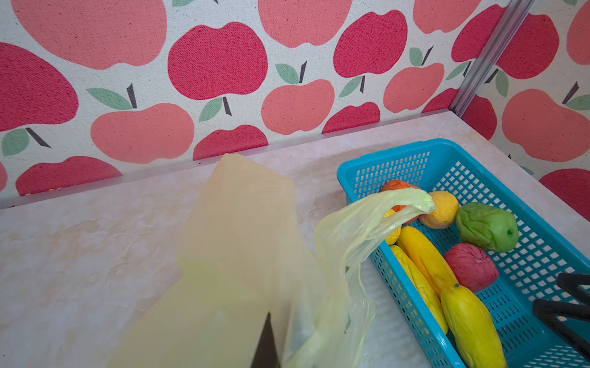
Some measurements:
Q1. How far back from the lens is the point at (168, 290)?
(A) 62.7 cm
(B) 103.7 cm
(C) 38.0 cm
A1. (C) 38.0 cm

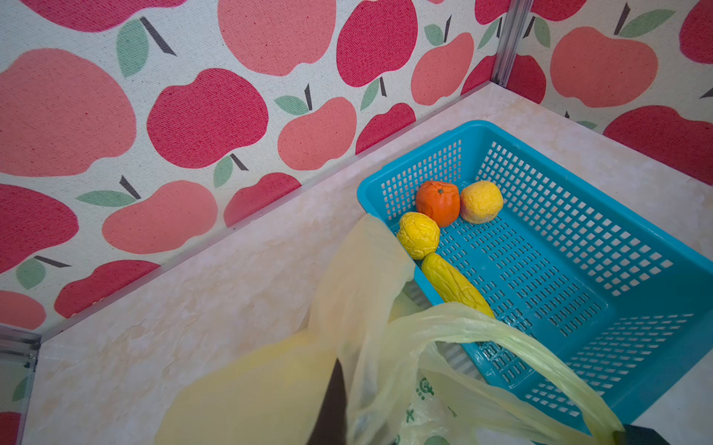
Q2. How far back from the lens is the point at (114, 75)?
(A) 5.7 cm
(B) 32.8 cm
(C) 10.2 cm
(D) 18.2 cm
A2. (B) 32.8 cm

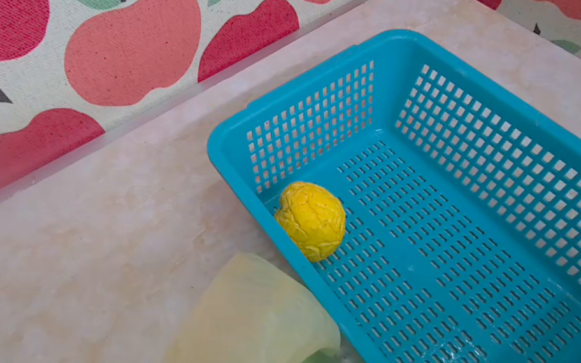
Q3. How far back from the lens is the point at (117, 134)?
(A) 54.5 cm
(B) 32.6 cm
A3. (A) 54.5 cm

